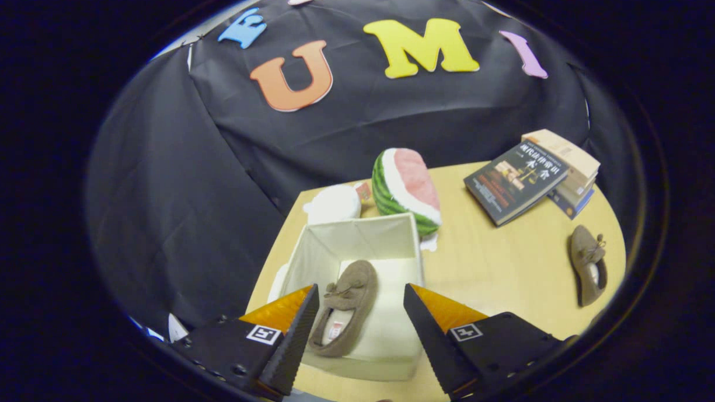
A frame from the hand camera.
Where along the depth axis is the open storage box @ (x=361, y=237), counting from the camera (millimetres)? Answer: 328
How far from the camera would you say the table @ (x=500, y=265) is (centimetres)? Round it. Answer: 27
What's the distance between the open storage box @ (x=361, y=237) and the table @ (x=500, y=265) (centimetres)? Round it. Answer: 30
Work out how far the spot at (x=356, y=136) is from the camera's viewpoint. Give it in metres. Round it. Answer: 0.69
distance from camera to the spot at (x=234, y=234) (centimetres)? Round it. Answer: 73
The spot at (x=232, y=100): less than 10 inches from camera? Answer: No
